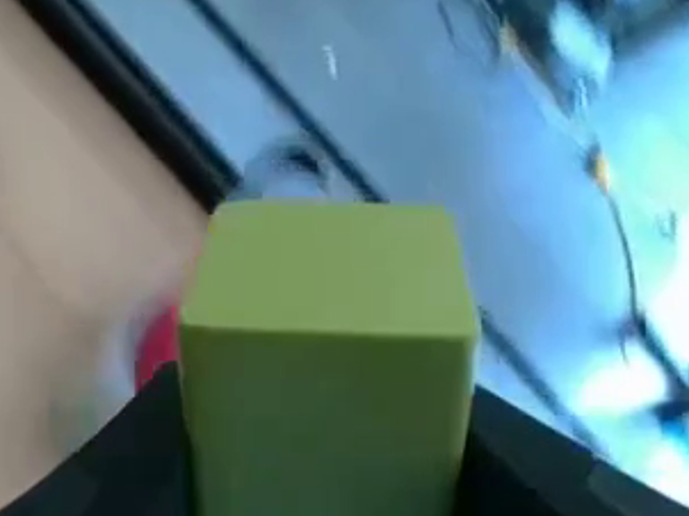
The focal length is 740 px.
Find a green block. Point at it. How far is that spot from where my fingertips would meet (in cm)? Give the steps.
Where the fingertips would meet: at (315, 400), depth ≈ 10.9 cm
Green block: at (327, 304), depth ≈ 7.7 cm
Ahead = object depth − fingertip depth = 7.7 − 10.9 = -3.2 cm
Right of the fingertips ≈ -0.2 cm
Down from the fingertips ≈ -1.5 cm
Distance = √(ahead² + right² + down²) = √((-3.2)² + (-0.2)² + (-1.5)²) = 3.5 cm
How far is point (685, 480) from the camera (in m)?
2.307
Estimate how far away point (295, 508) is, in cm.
8.4
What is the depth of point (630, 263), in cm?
267.3
